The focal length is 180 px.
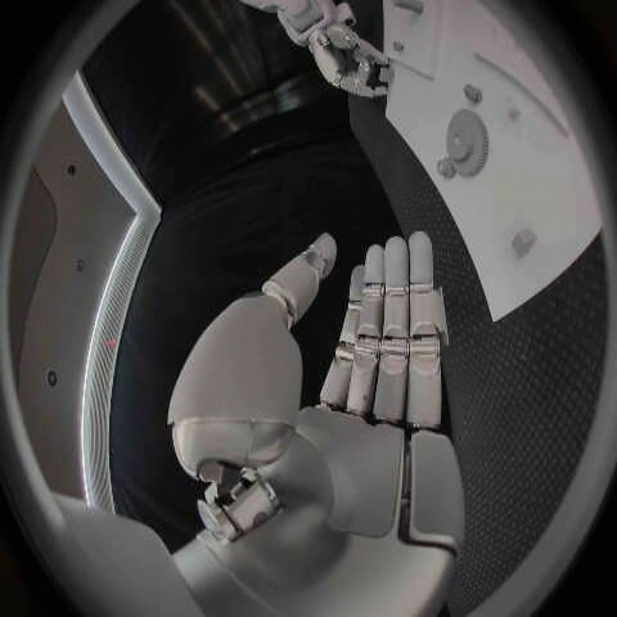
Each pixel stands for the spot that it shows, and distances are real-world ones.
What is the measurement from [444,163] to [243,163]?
1.519 m

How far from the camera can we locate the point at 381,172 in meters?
0.412

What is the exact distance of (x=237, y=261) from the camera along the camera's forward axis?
839 millimetres

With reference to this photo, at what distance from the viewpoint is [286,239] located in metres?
0.800

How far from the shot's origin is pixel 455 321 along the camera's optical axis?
0.209m

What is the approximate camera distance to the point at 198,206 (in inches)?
45.97

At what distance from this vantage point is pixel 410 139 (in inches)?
8.80

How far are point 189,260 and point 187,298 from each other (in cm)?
24.7

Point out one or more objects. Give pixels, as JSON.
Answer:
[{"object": "gear", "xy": [465, 135]}]

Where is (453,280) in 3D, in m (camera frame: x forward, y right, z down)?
(0.208, 0.211, -0.033)

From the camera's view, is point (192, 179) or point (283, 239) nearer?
point (283, 239)

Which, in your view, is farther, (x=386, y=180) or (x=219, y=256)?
(x=219, y=256)

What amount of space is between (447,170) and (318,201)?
75.1cm

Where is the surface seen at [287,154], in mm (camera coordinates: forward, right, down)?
(1109, -180, -920)

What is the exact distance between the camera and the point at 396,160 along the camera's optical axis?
0.994 feet

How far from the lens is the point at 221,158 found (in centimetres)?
113.3

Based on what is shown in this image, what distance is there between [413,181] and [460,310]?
0.207 metres

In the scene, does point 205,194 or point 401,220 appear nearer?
point 401,220
